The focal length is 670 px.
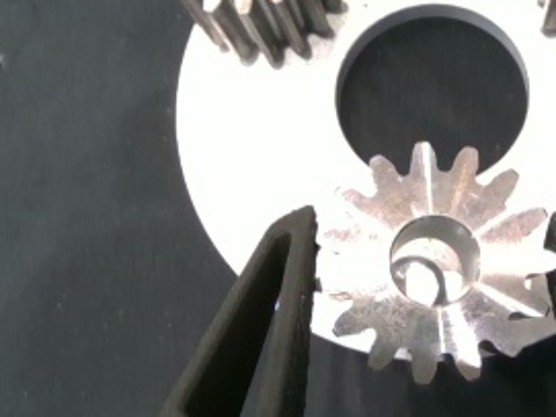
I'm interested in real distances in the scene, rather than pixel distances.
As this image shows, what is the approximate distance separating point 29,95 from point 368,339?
12.2cm

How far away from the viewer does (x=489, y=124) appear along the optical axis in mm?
178

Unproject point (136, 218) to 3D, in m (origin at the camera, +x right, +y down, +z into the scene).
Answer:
(-0.038, 0.003, 0.193)

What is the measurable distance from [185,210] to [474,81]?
0.288 ft

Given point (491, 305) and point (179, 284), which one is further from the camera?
point (179, 284)

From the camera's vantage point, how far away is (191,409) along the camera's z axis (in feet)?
0.265

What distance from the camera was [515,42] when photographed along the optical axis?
17.1 centimetres

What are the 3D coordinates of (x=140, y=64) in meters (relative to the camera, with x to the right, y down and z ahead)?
(-0.038, -0.041, 0.202)

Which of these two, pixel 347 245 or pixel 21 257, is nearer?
pixel 347 245

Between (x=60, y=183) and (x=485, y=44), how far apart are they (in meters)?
0.126

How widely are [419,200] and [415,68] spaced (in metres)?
0.083

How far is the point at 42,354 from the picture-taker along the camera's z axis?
191mm

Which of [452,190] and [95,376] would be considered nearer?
[452,190]

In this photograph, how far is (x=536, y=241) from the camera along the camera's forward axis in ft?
0.363

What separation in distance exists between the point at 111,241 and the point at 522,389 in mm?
118

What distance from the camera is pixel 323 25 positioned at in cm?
17.9

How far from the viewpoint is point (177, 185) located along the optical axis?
0.192 metres

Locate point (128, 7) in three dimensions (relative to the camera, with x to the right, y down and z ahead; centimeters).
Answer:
(-4.3, -5.9, 20.7)

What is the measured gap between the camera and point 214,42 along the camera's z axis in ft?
0.604

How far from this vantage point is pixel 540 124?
0.165 meters

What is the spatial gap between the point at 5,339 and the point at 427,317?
5.22 inches
